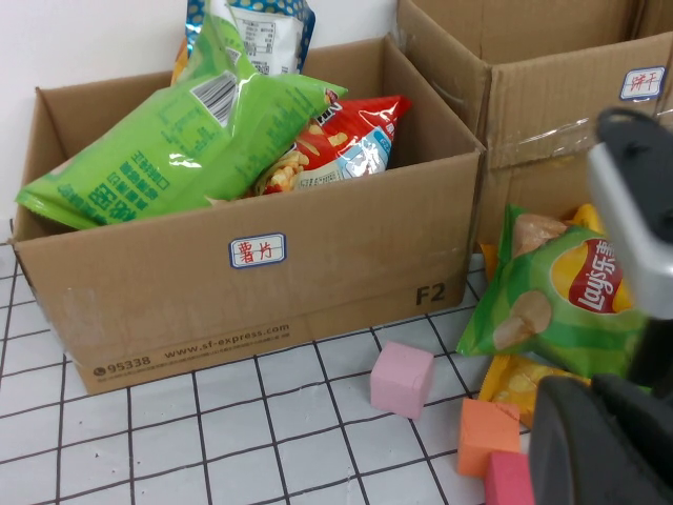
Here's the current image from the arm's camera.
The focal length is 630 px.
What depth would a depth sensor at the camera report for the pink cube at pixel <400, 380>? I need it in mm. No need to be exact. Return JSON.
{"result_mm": 434}
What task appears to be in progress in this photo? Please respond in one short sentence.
Packaged snacks appear to be being sorted into labelled boxes.
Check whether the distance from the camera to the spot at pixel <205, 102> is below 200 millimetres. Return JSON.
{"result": false}
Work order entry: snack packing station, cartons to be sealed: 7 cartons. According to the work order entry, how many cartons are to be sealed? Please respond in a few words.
7 cartons
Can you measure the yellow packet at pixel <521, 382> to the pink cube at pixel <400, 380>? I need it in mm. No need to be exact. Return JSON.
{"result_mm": 86}
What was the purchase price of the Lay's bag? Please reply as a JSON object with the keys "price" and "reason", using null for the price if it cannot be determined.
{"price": null, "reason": "The purchase price cannot be determined from the photo."}
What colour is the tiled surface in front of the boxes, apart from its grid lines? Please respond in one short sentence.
The tiled surface is white.
